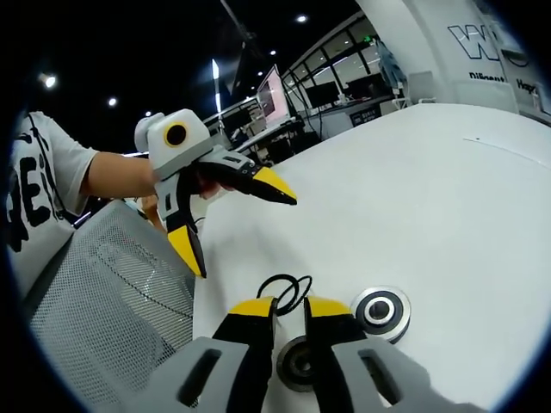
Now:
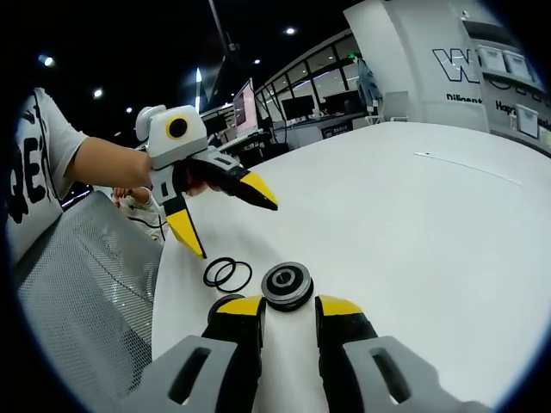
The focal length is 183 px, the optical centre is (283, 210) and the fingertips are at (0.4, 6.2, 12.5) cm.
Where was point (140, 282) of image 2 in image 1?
[173, 296]
